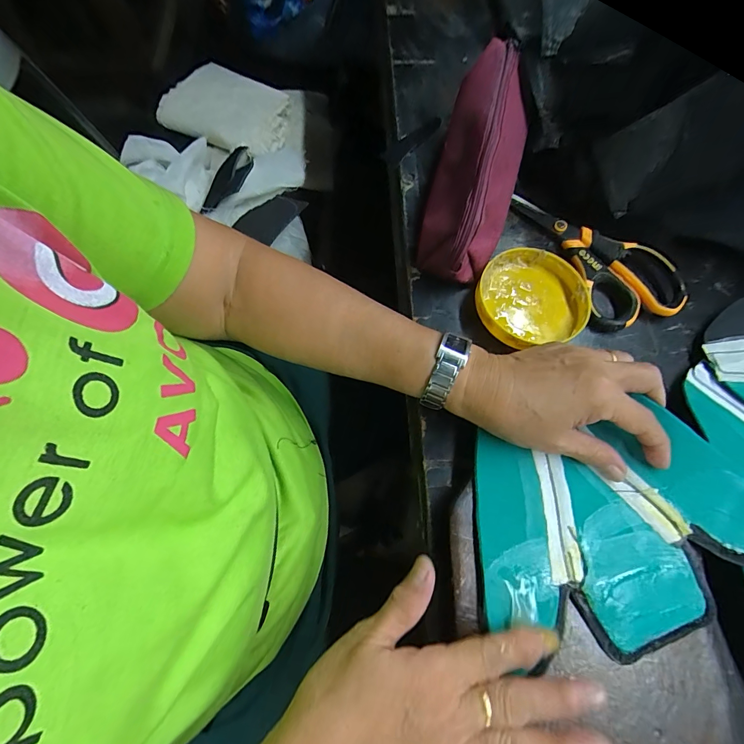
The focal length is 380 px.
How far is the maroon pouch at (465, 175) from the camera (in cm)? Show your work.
Edges: (511, 40), (443, 279)
Physical size ≈ 20.7 cm
Apparent size = √((511 - 443)² + (279 - 40)²) = 248 px
Distance = focal length · physical size / apparent size = 380 · 20.7 / 248 = 31.7 cm
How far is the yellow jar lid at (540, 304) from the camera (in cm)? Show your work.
Edges: (474, 298), (591, 298)
Physical size ≈ 10.1 cm
Apparent size = 591 - 474 = 117 px
Distance = focal length · physical size / apparent size = 380 · 10.1 / 117 = 32.8 cm
